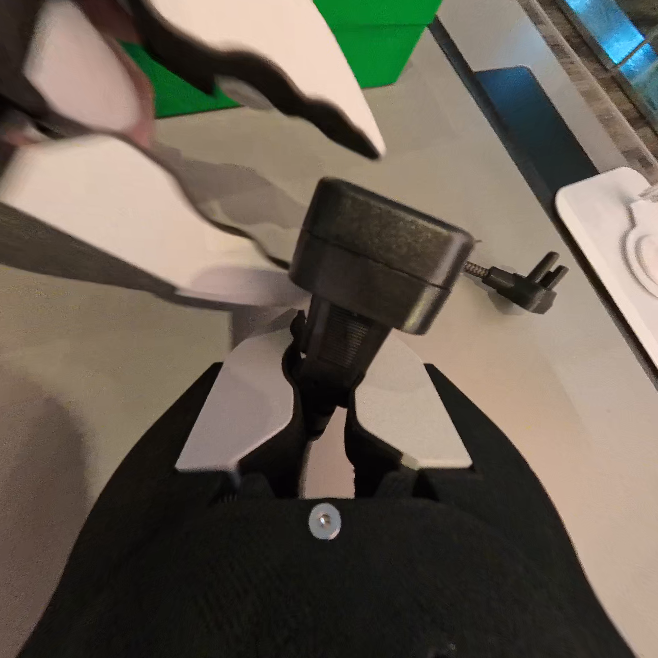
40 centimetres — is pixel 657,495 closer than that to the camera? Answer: Yes
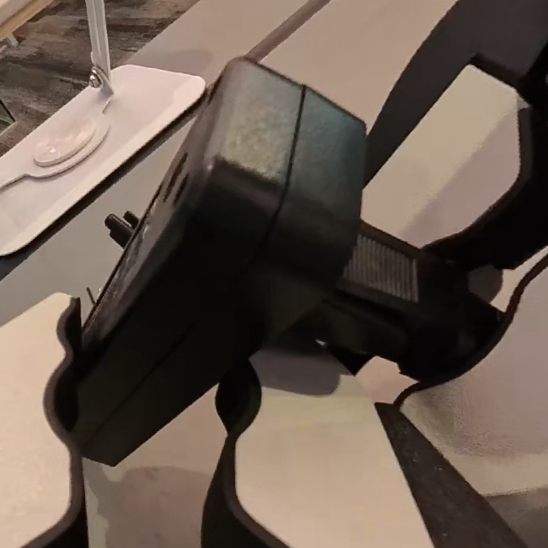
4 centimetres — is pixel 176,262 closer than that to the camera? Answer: No
